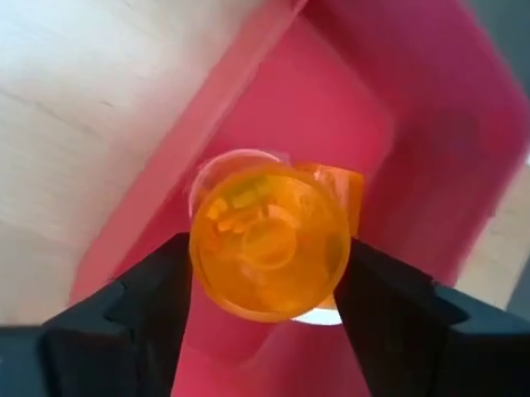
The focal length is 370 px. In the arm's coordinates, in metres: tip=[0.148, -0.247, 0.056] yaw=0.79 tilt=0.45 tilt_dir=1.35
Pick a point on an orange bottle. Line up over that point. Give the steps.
Orange bottle: at (269, 241)
Spot straight below the gripper: (256, 255)
Offset right in the picture ~ -0.008 m, ignoring height (the point only appears right of the landing spot because of the viewpoint)
Offset up in the picture ~ 0.010 m
Picture right, in the arm's axes = (cos(yaw), sin(yaw)) = (cos(0.79), sin(0.79)) = (0.704, 0.710)
Picture up, in the arm's axes = (-sin(yaw), cos(yaw)) = (-0.710, 0.704)
Move = offset right * picture right + offset up * picture up = -0.008 * (0.704, 0.710) + 0.010 * (-0.710, 0.704) = (-0.013, 0.001) m
Target = tip + move = (0.148, -0.247) + (-0.013, 0.001) = (0.135, -0.246) m
Distance to move = sqrt((-0.013)**2 + 0.001**2) = 0.013 m
Already lined up (within 0.02 m)? 0.013 < 0.02, so yes
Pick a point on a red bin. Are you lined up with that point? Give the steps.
Red bin: at (427, 125)
Spot straight below the gripper: (256, 255)
Offset right in the picture ~ 0.130 m
Offset up in the picture ~ 0.044 m
Picture right, in the arm's axes = (cos(yaw), sin(yaw)) = (cos(0.79), sin(0.79)) = (0.704, 0.710)
Picture up, in the arm's axes = (-sin(yaw), cos(yaw)) = (-0.710, 0.704)
Move = offset right * picture right + offset up * picture up = 0.130 * (0.704, 0.710) + 0.044 * (-0.710, 0.704) = (0.060, 0.123) m
Target = tip + move = (0.148, -0.247) + (0.060, 0.123) = (0.208, -0.124) m
Distance to move = sqrt(0.060**2 + 0.123**2) = 0.137 m
Lined up (within 0.02 m)? 0.137 >= 0.02, so no
